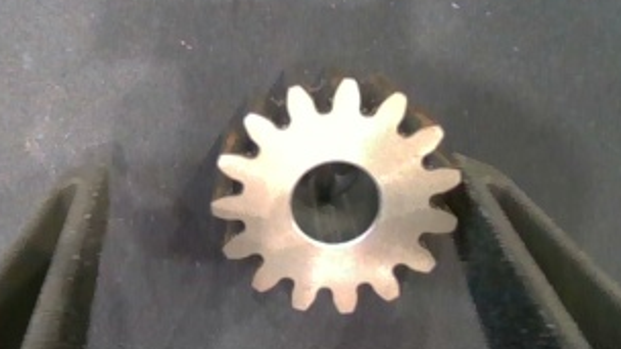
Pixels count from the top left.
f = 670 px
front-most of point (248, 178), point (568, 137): point (248, 178)
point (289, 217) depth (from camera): 11.0 cm
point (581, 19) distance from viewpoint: 13.2 cm
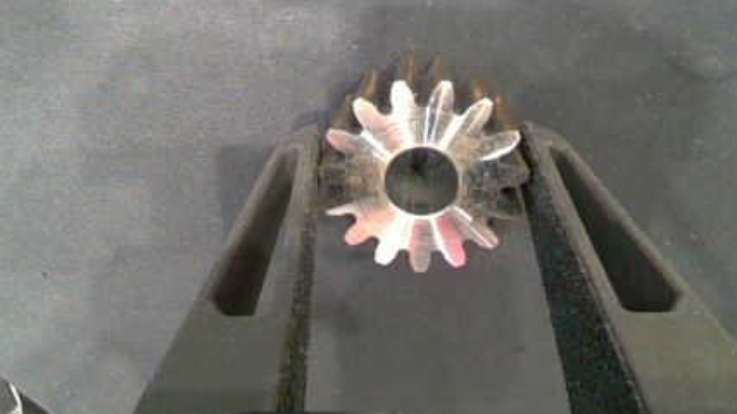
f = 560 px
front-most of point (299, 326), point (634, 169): point (299, 326)
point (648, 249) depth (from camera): 8.5 cm
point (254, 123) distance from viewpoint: 13.6 cm
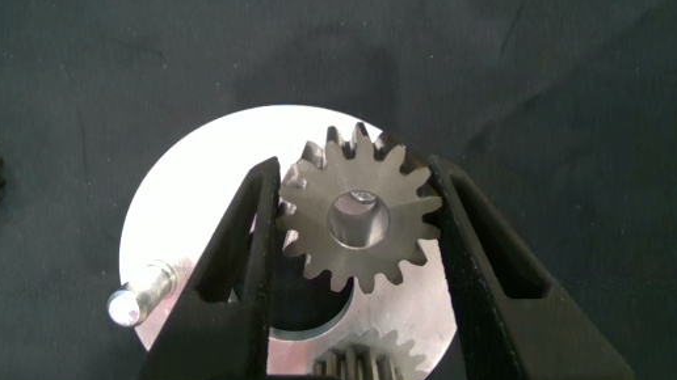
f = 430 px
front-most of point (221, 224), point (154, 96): point (221, 224)
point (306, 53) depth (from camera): 15.4 cm
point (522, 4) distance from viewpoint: 15.0 cm
